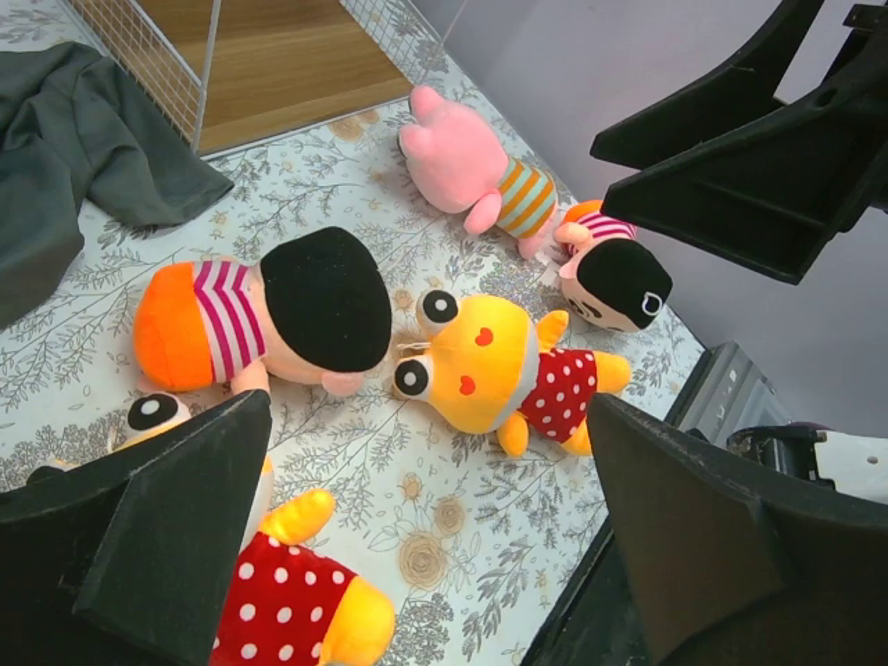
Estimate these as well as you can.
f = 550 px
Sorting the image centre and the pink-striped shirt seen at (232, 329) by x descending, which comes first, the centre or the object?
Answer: the centre
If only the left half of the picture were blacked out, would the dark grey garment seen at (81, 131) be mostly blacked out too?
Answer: yes
